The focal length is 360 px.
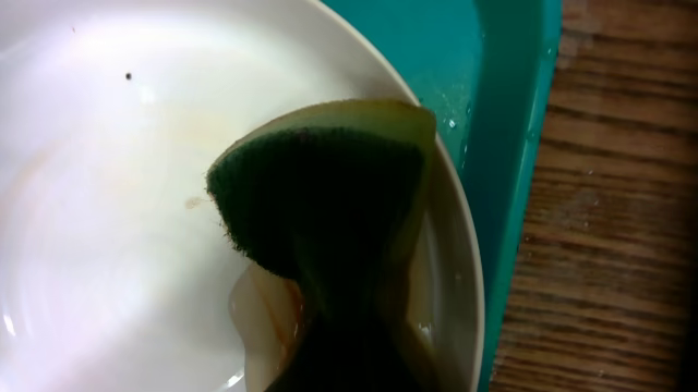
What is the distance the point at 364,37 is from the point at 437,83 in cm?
2.5

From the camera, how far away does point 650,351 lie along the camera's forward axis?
0.103 m

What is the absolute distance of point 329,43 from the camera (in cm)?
10.1

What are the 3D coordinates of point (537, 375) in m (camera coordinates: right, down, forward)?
(0.058, 0.055, 0.106)

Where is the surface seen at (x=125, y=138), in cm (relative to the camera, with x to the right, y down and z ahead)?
(-6.7, -1.7, 10.7)

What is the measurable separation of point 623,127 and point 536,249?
0.043m

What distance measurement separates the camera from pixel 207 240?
0.352ft

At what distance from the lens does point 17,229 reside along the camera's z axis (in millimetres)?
109

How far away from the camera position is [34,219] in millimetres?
109

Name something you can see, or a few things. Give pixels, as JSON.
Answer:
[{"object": "sponge", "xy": [326, 207]}]

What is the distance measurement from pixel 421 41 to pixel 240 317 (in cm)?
9.8

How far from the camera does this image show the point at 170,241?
0.108 metres

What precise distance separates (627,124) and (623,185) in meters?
0.018

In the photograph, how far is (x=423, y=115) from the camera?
3.98 inches

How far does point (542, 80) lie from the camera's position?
0.085m
